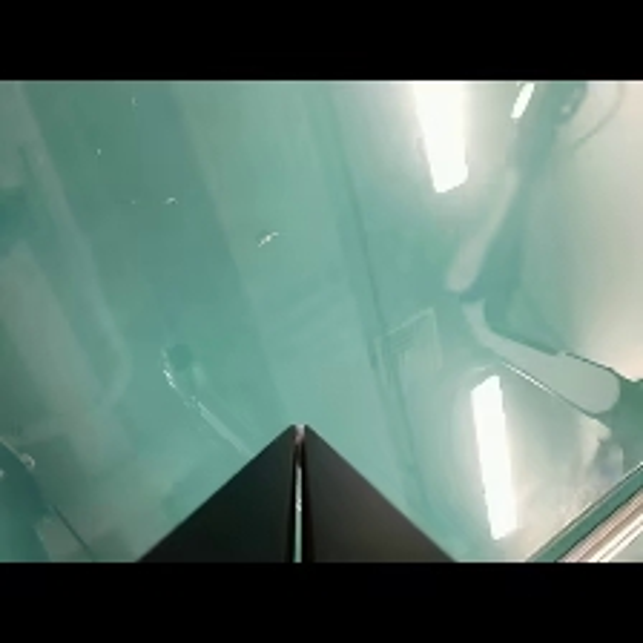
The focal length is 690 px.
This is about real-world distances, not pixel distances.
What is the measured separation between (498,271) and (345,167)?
0.445 ft

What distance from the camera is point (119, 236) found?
0.30 metres

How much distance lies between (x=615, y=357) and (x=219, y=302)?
0.34m

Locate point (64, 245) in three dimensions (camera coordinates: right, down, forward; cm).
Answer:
(-10.0, -3.7, 29.3)

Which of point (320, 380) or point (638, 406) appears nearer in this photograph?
point (320, 380)

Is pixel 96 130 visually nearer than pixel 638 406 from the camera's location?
Yes

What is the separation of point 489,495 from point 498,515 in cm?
2.6

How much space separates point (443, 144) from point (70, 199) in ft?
0.65

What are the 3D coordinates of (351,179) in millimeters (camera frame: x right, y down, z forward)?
(26, -78, 351)

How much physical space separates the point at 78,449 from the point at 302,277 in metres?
0.14

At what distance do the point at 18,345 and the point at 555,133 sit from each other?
322 mm

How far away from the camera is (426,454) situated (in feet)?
1.48

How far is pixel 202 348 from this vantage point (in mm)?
341

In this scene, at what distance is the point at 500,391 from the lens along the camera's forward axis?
1.532 feet

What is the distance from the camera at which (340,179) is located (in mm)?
348

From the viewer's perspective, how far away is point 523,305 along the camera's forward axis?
0.45 metres

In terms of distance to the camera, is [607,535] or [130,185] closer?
[130,185]

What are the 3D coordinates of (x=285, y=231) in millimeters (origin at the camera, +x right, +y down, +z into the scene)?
(-7, -50, 341)

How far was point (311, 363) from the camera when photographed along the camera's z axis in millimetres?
378

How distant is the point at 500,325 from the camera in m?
0.45

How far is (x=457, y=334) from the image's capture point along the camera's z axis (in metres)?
0.43
